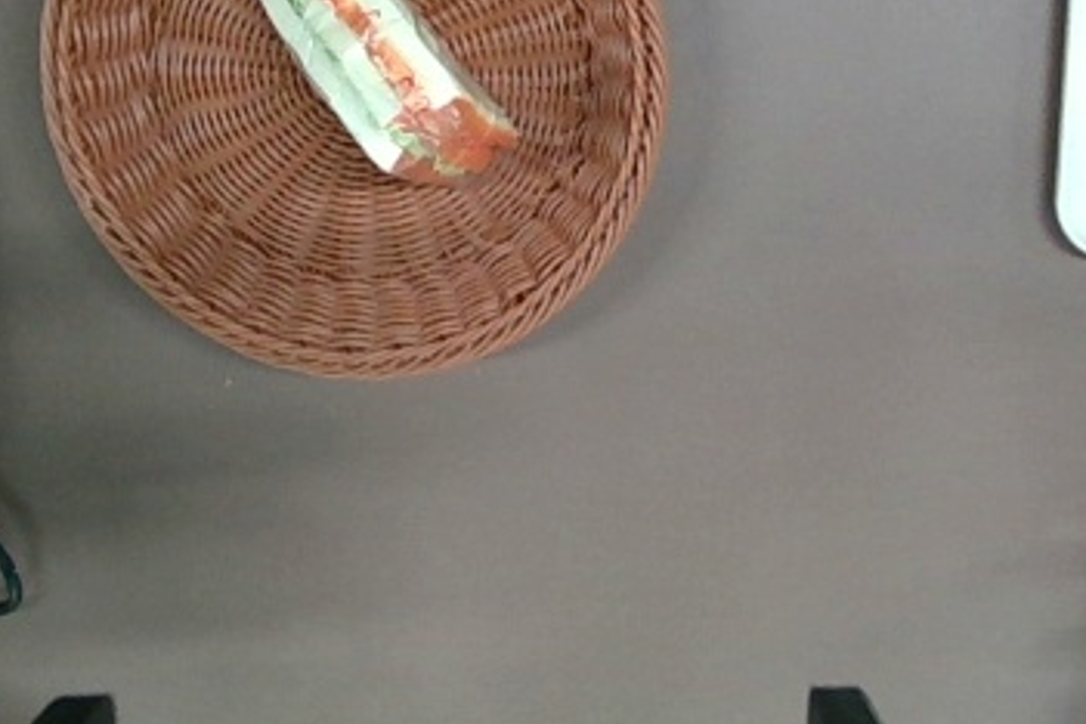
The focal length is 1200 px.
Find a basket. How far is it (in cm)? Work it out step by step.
Position in the image: (146, 181)
Edge pixels: (41, 64), (666, 64)
Size in the image = 666 - 41 = 625 px
Actual size ≈ 29.2 cm
Depth = focal length × actual size / size in the image = 1200 × 29.2 / 625 = 56.1 cm
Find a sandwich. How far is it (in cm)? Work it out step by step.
Position in the image: (382, 38)
Edge pixels: (322, 97), (415, 15)
Size in the image = √((415 - 322)² + (97 - 15)²) = 124 px
Actual size ≈ 5.4 cm
Depth = focal length × actual size / size in the image = 1200 × 5.4 / 124 = 52.3 cm
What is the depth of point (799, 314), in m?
0.660
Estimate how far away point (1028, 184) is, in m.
0.652
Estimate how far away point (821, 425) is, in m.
0.675
